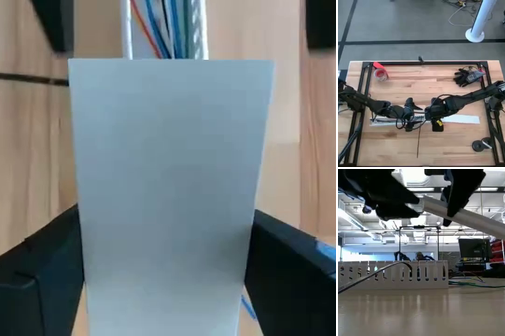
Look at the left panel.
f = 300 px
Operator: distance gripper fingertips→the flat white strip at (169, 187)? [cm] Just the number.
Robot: 3.1
